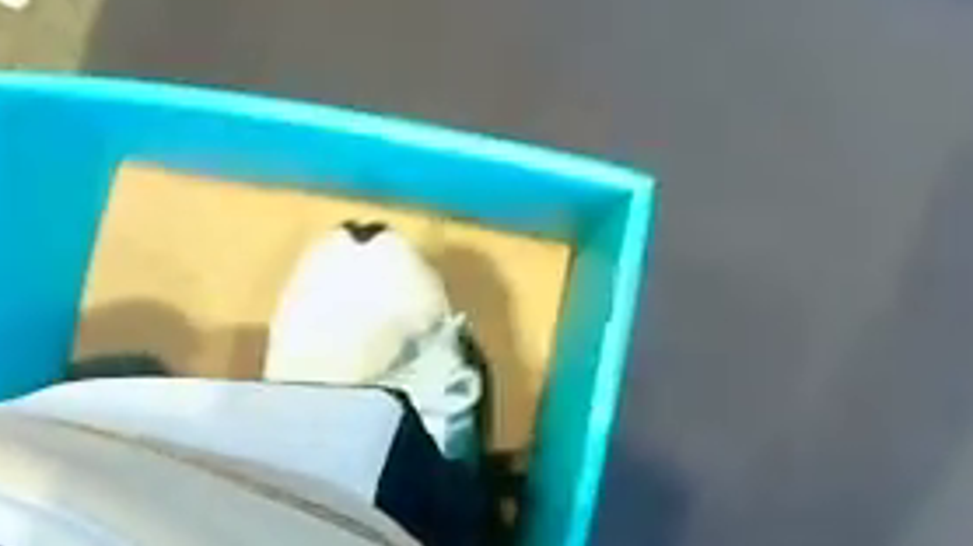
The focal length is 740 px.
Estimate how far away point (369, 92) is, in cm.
41.2
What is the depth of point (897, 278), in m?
0.427
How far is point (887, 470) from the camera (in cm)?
42.3
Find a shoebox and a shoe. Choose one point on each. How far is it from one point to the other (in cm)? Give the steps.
Shoebox: pixel (131, 218), depth: about 39.4 cm
Shoe: pixel (365, 313), depth: about 33.5 cm
Difference in the image plane: about 16.5 cm
Depth difference = 39.4 - 33.5 = 5.9 cm
Total distance = sqrt(difference in the image plane^2 + depth difference^2) = sqrt(16.5^2 + 5.9^2) = 17.5 cm
